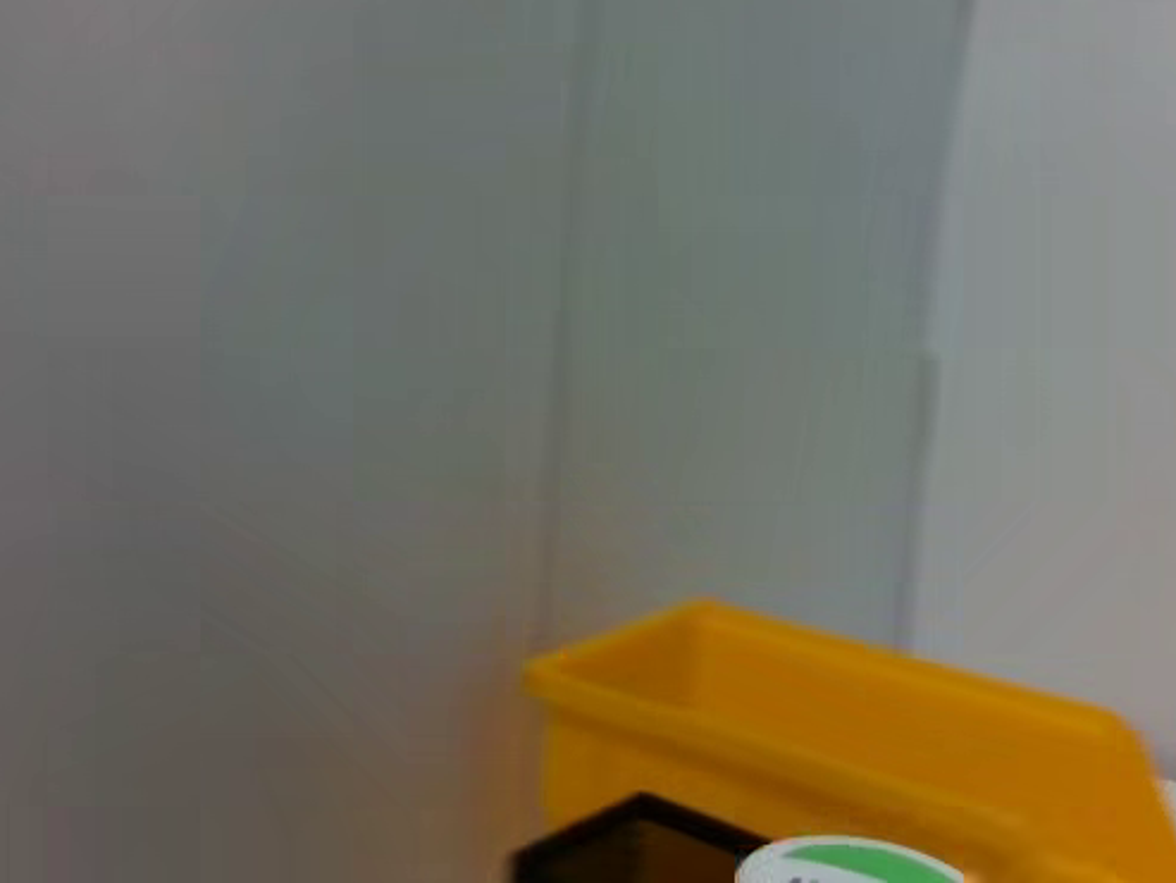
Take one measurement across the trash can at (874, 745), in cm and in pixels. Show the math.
Real size ≈ 23.2 cm
Opposite edges: (541, 704), (1161, 782)
Size in the image = sqrt((1161 - 541)^2 + (782 - 704)^2) = 625 px
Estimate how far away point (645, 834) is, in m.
0.46
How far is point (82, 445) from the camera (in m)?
0.42
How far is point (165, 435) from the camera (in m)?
0.44
